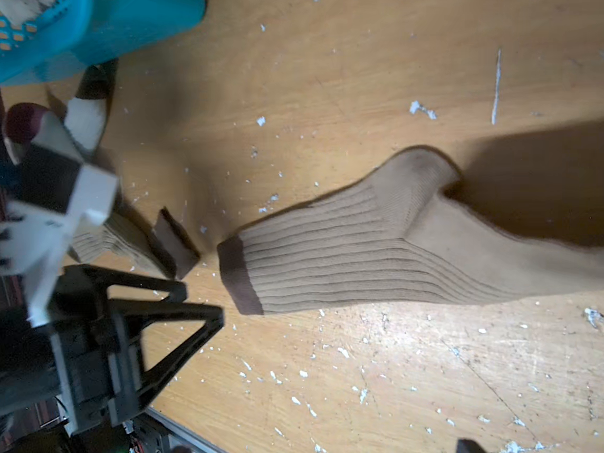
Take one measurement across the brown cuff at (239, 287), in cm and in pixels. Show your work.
Physical size ≈ 6.4 cm
Edges: (225, 240), (248, 314)
Size in pixels = √((248 - 225)² + (314 - 240)²) = 77 px
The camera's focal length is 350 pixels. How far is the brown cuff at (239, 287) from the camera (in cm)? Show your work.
Distance from the camera = focal length · physical size / size in pixels = 350 · 6.4 / 77 = 29.1 cm
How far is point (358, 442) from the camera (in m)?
0.271
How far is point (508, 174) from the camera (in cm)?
17.8
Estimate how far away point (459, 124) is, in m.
0.186
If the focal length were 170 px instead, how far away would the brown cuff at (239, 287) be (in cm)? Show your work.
Distance from the camera = focal length · physical size / size in pixels = 170 · 6.4 / 77 = 14.1 cm
